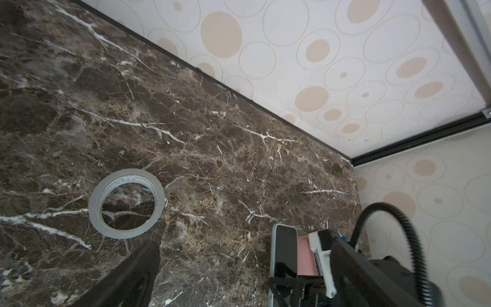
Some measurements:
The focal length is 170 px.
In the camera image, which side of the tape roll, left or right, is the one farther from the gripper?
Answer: left
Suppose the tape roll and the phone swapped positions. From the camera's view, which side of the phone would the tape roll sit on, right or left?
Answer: right
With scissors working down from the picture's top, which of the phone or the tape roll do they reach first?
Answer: the tape roll
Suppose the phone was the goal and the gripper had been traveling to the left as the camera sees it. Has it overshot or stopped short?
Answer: overshot
